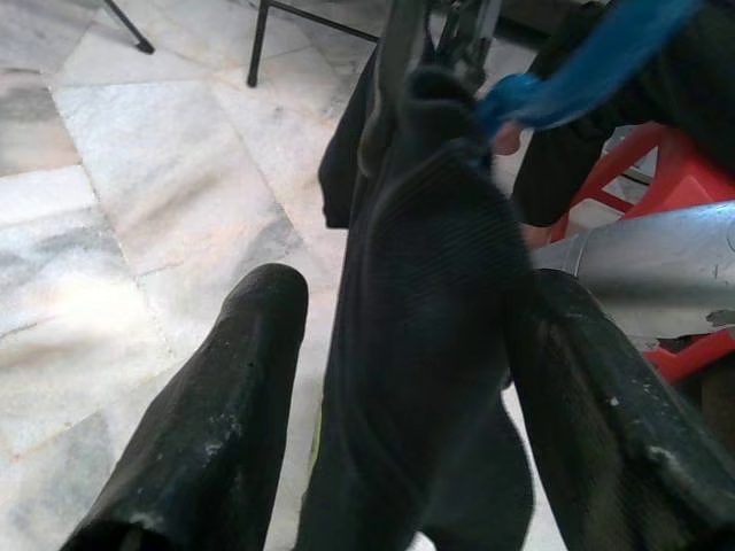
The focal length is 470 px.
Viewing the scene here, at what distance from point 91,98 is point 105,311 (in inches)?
19.97

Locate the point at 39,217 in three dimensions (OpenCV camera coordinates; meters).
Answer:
(-0.614, -0.107, 0.857)

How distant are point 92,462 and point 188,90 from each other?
78.4cm

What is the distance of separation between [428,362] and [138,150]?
1027 millimetres

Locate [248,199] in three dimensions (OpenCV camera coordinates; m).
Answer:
(-0.252, -0.156, 0.952)

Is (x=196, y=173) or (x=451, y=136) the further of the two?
(x=196, y=173)

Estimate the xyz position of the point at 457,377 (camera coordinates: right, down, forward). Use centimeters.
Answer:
(1.8, 2.2, 9.9)

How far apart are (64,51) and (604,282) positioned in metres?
1.221

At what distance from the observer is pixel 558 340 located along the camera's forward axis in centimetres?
7.2

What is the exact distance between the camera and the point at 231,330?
0.239ft

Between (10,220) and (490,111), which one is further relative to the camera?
(10,220)

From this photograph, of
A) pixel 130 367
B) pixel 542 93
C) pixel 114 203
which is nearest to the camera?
pixel 542 93

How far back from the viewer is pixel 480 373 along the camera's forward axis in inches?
3.88

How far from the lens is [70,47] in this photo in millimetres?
1050

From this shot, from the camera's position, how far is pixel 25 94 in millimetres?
974

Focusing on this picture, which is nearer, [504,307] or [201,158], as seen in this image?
[504,307]

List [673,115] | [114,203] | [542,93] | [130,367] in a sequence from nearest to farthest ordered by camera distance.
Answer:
[542,93]
[673,115]
[130,367]
[114,203]

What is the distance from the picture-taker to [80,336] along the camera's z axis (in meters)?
0.771

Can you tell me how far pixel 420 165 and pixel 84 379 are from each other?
2.709 ft

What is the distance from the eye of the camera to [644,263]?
315 millimetres

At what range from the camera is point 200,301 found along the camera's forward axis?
83.8 cm

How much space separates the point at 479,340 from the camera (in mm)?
97

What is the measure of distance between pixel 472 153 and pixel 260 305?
4.9 centimetres
